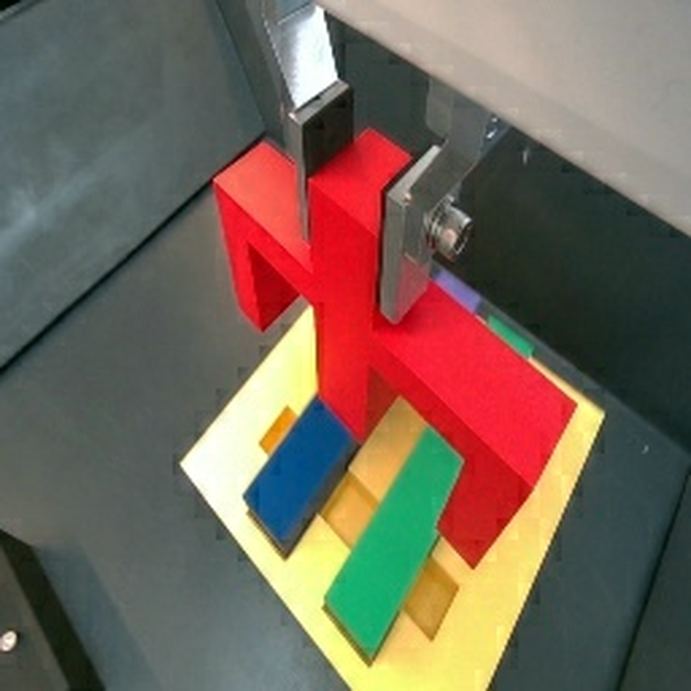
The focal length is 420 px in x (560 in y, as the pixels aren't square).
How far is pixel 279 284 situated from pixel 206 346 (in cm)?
23.0

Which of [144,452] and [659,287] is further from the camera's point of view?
[144,452]

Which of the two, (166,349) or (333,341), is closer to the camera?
(333,341)

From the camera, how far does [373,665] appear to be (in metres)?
0.256

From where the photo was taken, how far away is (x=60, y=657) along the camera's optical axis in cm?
27.8

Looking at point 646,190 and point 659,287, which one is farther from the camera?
point 659,287

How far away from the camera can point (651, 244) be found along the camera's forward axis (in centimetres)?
29.9

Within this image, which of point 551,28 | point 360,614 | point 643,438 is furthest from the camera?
point 643,438

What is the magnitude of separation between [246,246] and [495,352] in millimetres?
112

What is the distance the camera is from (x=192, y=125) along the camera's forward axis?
0.511 meters

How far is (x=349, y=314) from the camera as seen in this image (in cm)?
15.2

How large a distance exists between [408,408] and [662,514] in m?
0.219

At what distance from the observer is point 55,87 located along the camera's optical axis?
1.448 ft

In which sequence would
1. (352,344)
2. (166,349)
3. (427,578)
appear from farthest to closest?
(166,349) > (427,578) > (352,344)

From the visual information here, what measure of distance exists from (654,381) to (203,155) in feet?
1.649

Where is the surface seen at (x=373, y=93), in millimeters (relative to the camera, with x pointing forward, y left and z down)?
(431, -37, -194)

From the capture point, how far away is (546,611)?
0.313 metres

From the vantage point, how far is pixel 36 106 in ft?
1.425

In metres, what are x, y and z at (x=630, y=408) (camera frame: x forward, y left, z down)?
(0.377, -0.264, 0.043)

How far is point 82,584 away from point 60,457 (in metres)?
0.094

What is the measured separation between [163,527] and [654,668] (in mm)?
367

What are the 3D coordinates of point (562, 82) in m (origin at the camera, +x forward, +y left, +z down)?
(0.065, -0.035, -0.031)

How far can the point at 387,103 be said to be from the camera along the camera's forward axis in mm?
426
